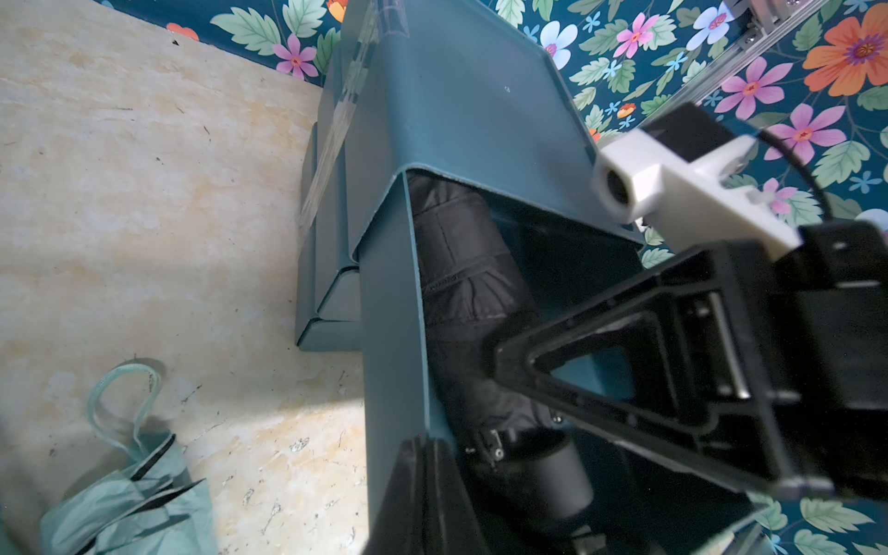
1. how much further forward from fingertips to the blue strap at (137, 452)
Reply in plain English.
The approach depth from the fingertips to the blue strap at (137, 452) is about 7.2 cm.
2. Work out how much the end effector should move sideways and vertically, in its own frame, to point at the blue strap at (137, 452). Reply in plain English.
The in-plane displacement from the gripper axis to the blue strap at (137, 452) amounts to 19.3 cm left and 9.9 cm down.
